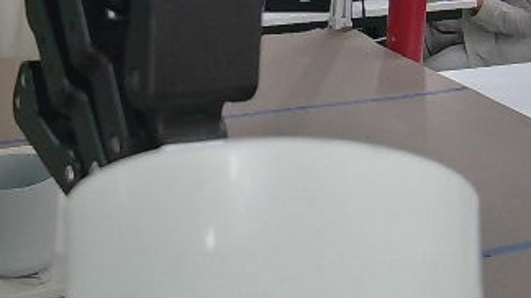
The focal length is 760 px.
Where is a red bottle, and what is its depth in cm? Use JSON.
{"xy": [407, 4], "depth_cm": 128.0}
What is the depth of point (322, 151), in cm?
12.2
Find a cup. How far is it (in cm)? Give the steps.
Location: (13, 195)
Edges: (5, 149), (31, 274)
Size in pixels = √((31 - 5)² + (274 - 149)²) = 128 px
Real size ≈ 10.6 cm
Depth = focal length · real size / size in pixels = 760 · 10.6 / 128 = 62.9 cm
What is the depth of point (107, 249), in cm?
13.0
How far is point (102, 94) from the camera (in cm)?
19.4
